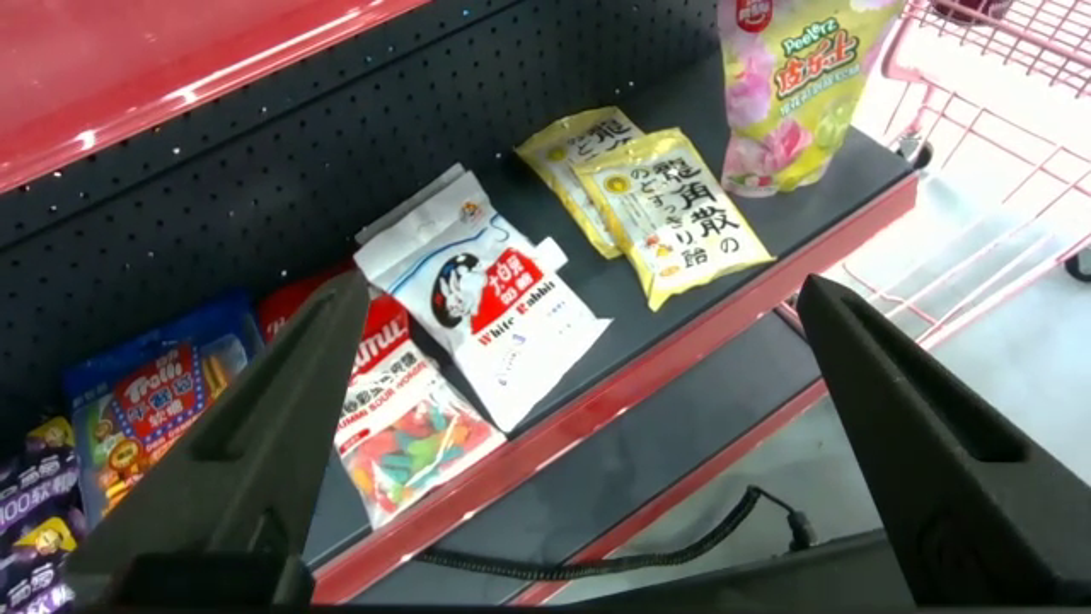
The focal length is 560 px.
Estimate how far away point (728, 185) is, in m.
0.595
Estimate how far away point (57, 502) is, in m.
0.483
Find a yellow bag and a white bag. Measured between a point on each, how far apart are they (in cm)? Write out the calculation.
Yellow bag: at (687, 239), depth ≈ 54.4 cm
White bag: at (449, 258), depth ≈ 53.0 cm
Gap in the image plane ≈ 22.9 cm
Depth gap = 54.4 − 53.0 = 1.4 cm
Distance = √(gap in the image plane² + depth gap²) = √(22.9² + 1.4²) = 22.9 cm
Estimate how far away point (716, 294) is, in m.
0.538
